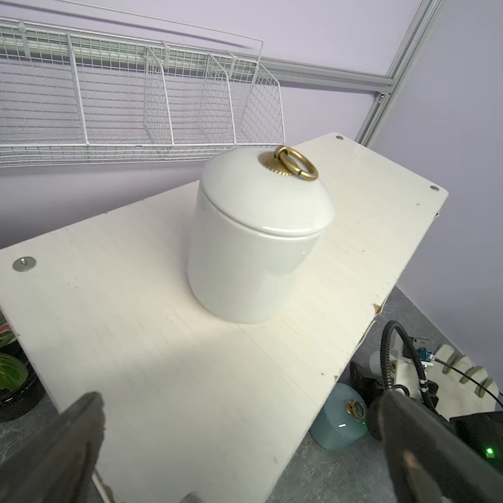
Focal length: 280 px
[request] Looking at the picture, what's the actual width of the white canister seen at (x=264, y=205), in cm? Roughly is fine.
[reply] 6 cm, roughly.
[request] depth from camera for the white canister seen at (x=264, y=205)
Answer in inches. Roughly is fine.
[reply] It's roughly 5 in from the lens.
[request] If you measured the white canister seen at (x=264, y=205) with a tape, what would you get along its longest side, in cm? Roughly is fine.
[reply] It comes to about 10 cm.
